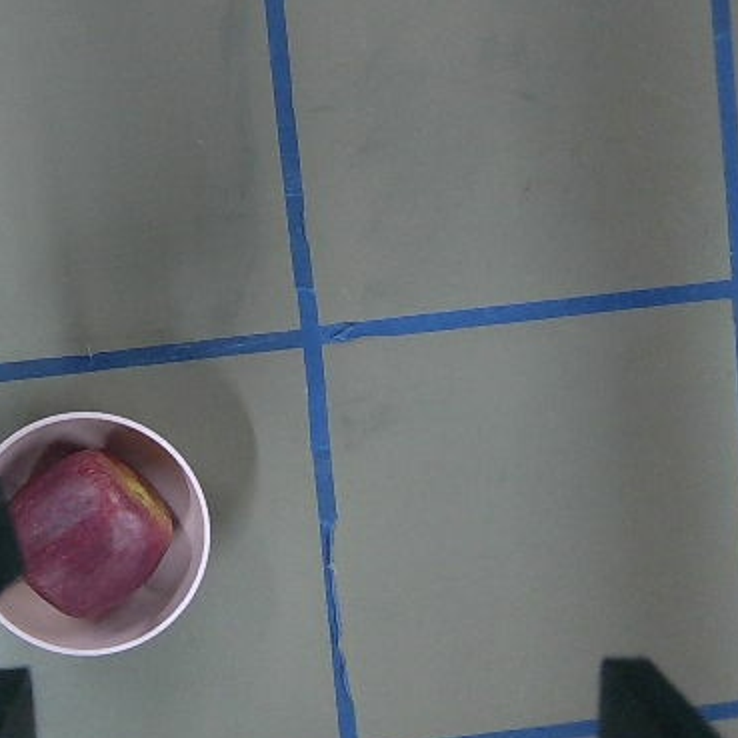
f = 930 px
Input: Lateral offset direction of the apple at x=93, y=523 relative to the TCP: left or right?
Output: From what I can see, left.
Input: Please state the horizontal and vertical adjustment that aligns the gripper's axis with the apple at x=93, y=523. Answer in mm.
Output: Go 89mm to the left and 59mm down.
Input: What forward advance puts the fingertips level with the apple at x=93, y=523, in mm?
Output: 295mm along the approach axis.
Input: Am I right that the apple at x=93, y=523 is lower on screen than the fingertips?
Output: No.
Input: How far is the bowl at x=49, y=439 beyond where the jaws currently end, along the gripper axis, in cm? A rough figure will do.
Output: It's 32cm.
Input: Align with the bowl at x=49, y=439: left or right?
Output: Looks like left.
